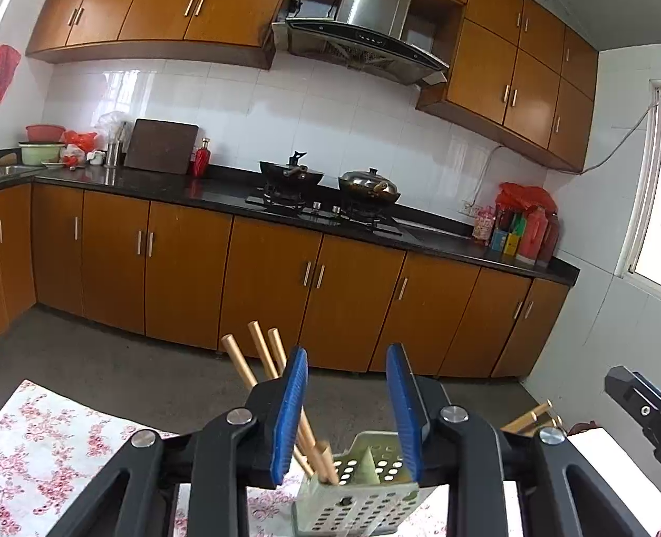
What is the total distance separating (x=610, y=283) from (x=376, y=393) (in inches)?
56.63

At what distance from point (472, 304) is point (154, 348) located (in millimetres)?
1598

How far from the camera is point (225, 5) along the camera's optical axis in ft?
3.579

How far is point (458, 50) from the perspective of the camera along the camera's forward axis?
50.40 inches

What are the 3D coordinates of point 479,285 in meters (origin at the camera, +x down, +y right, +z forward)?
(0.082, 0.735, 1.494)

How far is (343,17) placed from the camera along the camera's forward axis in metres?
1.241

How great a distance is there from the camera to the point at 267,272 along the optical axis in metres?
1.350

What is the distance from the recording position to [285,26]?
113.2cm

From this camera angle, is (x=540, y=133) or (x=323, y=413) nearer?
(x=323, y=413)

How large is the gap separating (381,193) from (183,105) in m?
1.227

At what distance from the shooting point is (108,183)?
3.875ft

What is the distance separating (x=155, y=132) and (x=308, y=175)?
96.0 centimetres

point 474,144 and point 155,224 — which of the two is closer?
point 155,224

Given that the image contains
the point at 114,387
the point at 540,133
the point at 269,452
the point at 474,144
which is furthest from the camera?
the point at 474,144

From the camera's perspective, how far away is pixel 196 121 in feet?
5.233

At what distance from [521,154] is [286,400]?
2.330m

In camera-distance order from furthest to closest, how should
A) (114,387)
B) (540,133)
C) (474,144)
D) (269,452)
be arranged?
1. (474,144)
2. (540,133)
3. (114,387)
4. (269,452)

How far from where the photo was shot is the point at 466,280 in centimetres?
147.6

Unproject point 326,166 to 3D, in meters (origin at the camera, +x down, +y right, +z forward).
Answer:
(-0.570, -0.026, 1.768)

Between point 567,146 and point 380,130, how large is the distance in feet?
3.912

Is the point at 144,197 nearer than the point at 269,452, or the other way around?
the point at 269,452

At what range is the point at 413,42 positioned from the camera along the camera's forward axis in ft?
5.139

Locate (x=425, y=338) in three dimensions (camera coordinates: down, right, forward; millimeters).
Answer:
(353, 476, 1564)
